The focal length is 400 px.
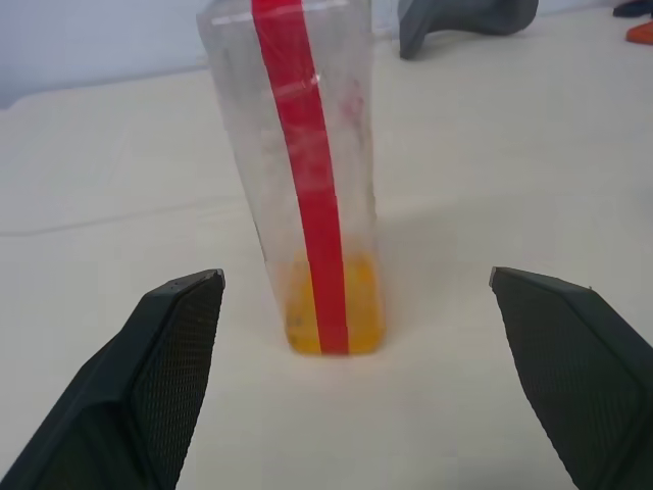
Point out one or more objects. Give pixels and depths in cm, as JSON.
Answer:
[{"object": "bottle", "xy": [306, 185], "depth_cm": 13.3}]

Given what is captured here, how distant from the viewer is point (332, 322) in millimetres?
167

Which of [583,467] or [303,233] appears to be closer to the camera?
[583,467]

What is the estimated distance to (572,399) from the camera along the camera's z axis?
0.071 m

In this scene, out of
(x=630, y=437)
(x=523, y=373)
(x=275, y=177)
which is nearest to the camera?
(x=630, y=437)

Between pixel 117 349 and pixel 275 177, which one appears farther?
pixel 275 177

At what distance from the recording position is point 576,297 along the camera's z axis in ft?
0.241

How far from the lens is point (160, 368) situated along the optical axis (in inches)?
2.56

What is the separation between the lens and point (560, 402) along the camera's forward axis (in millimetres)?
74

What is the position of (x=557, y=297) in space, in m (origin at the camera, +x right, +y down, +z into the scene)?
(0.044, 0.010, 0.075)

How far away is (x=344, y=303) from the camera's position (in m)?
0.164

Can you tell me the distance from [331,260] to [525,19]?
484mm

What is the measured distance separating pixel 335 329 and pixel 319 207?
0.189ft

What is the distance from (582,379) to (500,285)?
34 millimetres

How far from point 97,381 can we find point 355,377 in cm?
12.0

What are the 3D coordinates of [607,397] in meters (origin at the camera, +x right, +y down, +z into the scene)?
(0.046, 0.025, 0.064)

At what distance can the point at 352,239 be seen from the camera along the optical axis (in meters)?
0.149

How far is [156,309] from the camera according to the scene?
0.234 feet
